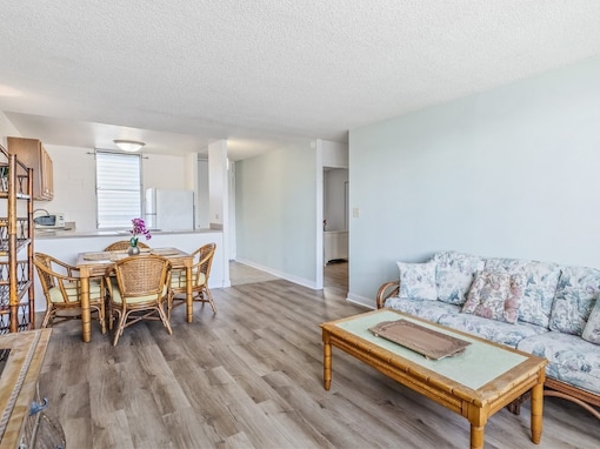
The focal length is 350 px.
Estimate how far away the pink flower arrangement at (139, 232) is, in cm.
400.8
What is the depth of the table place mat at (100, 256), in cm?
378.3
